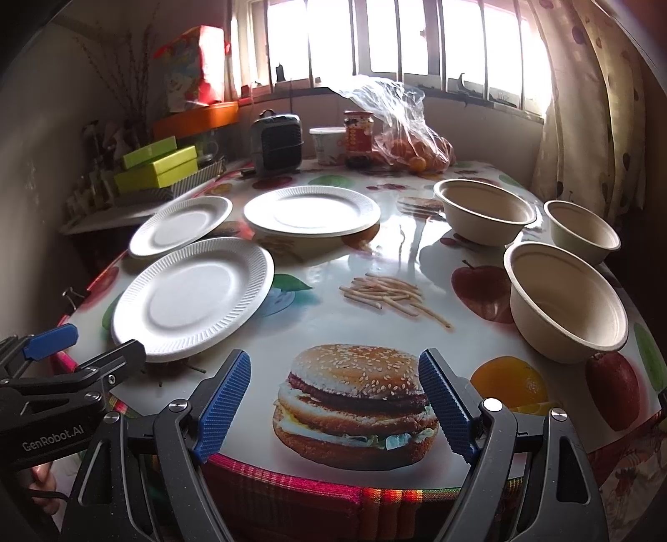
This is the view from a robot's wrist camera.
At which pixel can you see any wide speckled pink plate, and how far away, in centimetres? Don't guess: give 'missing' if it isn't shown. missing
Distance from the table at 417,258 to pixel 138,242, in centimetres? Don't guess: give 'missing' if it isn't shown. The straight-line distance between pixel 138,242 and the table at 417,258 is 38.6 centimeters.
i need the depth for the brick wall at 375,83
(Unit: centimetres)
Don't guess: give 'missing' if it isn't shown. missing
